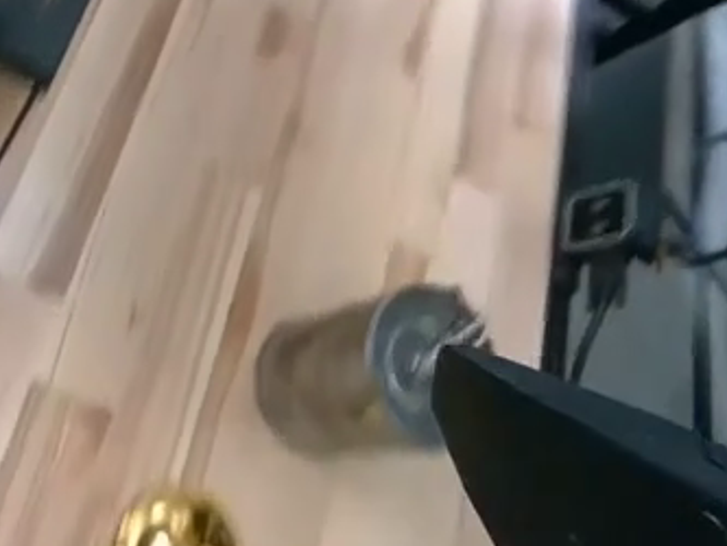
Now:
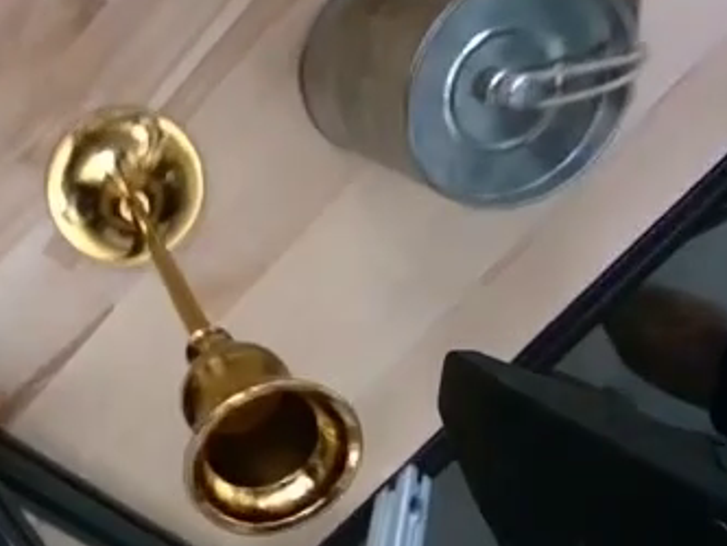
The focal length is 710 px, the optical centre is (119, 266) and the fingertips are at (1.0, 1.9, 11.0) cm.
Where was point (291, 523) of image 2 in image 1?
out of view
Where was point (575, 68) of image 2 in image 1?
[449, 340]
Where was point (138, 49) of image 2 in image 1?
[147, 439]
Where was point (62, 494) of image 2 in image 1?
out of view
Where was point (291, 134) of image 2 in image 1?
[279, 461]
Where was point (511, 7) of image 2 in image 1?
[400, 317]
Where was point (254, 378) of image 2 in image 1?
out of view
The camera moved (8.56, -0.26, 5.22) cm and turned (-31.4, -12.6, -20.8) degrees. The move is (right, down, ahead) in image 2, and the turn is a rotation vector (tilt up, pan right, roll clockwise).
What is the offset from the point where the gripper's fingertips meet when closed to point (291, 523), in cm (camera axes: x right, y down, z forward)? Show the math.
Match in image 1: out of view, so can't triangulate
Depth by eye ≈ 13.5 cm
Right of the camera = (x − centre x) × depth ÷ focal length = (291 − 119) × 13.5 ÷ 710 = 3.3 cm
Down from the camera = (y − centre y) × depth ÷ focal length = (523 − 266) × 13.5 ÷ 710 = 4.9 cm
Offset = (right, down, depth) − fingertips = (3.3, 4.9, 13.5) − (1.0, 1.9, 11.0) = (2.3, 3.0, 2.5) cm
Would closing now pinch that exact spot? no
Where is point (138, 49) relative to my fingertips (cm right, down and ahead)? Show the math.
Match in image 1: (147, 439)
Lens distortion: small
Without the rotation = (147, 439) rotated by (31.4, 12.6, 20.8) degrees = (316, 75)
Disparity in x = 316 − 138 = 178 px
Pixels from centre = 316 − 119 = 197 px
Depth = (focal length × move right − pixels from centre × move ahead) ÷ disparity = (710 × 8.56 − 197 × 5.22) ÷ 178 = (6077.6 − 1028.34) ÷ 178 = 5049.26 ÷ 178 = 28.4 cm
Right of the camera = (x − centre x) × depth ÷ focal length = (138 − 119) × 28.4 ÷ 710 = 0.8 cm
Down from the camera = (y − centre y) × depth ÷ focal length = (49 − 266) × 28.4 ÷ 710 = -8.7 cm
Offset = (right, down, depth) − fingertips = (0.8, -8.7, 28.4) − (1.0, 1.9, 11.0) = (-0.2, -10.6, 17.4) cm
Would closing now pinch that exact spot? no
